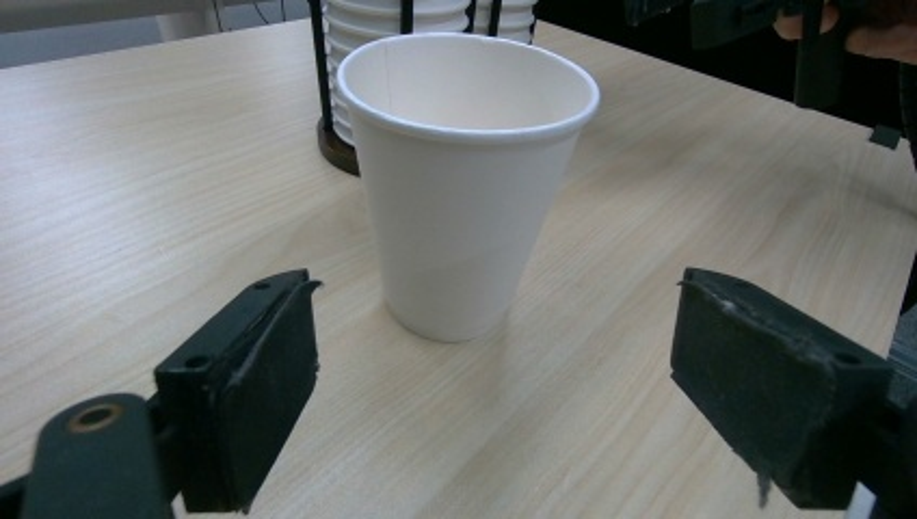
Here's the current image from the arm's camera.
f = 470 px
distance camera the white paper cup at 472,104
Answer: 19.9 cm
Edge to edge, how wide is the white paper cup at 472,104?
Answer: 7.0 cm
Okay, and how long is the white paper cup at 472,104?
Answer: 10.9 cm
